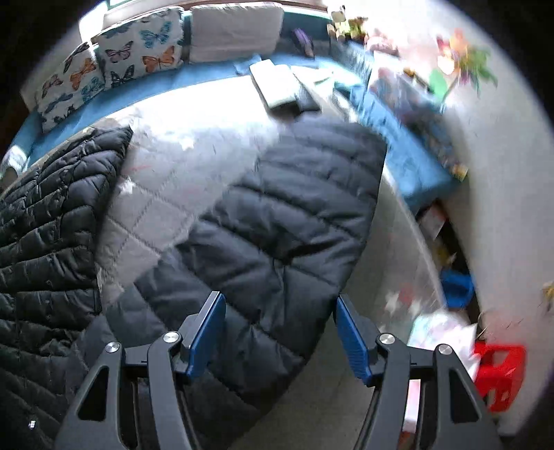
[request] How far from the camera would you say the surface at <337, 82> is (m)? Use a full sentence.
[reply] Relative to the camera, the surface at <337, 82> sits at a depth of 0.823 m.
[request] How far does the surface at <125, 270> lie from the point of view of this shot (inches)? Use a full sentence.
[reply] Relative to the camera, the surface at <125, 270> sits at a depth of 6.7 in.
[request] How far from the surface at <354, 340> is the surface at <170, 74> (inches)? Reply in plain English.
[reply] Straight-line distance, the surface at <170, 74> to the surface at <354, 340>: 56.6 in.
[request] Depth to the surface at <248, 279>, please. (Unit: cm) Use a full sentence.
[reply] The surface at <248, 279> has a depth from the camera of 14.3 cm.
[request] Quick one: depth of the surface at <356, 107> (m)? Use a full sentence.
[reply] The distance between the lens and the surface at <356, 107> is 0.735 m.
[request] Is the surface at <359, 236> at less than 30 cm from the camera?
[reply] Yes.
